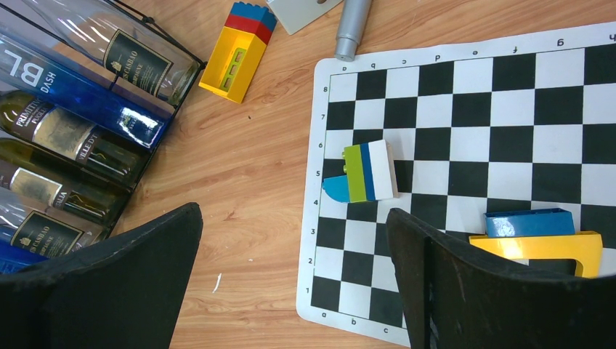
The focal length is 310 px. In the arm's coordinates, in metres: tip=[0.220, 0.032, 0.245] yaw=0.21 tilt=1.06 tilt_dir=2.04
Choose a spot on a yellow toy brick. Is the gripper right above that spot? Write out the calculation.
Yellow toy brick: pixel (240, 46)
Spot straight below the gripper: (389, 210)
Offset right in the picture ≈ -0.216 m
Offset up in the picture ≈ 0.255 m
Picture right, in the arm's axes = (cos(yaw), sin(yaw)) = (cos(0.21), sin(0.21)) = (0.978, 0.208)
Picture up, in the arm's axes = (-sin(yaw), cos(yaw)) = (-0.208, 0.978)
Move = offset right × picture right + offset up × picture up = -0.216 × (0.978, 0.208) + 0.255 × (-0.208, 0.978) = (-0.264, 0.204) m
New position = tip + move = (0.220, 0.032) + (-0.264, 0.204) = (-0.044, 0.236) m
Distance to move = √((-0.264)² + 0.204²) = 0.334 m
Lined up (within 0.02 m)? 0.334 ≥ 0.02, so no
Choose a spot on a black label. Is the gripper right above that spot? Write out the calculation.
Black label: pixel (131, 61)
Spot straight below the gripper: (389, 210)
Offset right in the picture ≈ -0.325 m
Offset up in the picture ≈ 0.210 m
Picture right, in the arm's axes = (cos(yaw), sin(yaw)) = (cos(0.21), sin(0.21)) = (0.978, 0.208)
Picture up, in the arm's axes = (-sin(yaw), cos(yaw)) = (-0.208, 0.978)
Move = offset right × picture right + offset up × picture up = -0.325 × (0.978, 0.208) + 0.210 × (-0.208, 0.978) = (-0.362, 0.138) m
New position = tip + move = (0.220, 0.032) + (-0.362, 0.138) = (-0.142, 0.170) m
Distance to move = √((-0.362)² + 0.138²) = 0.387 m
Lined up (within 0.02 m)? 0.387 ≥ 0.02, so no
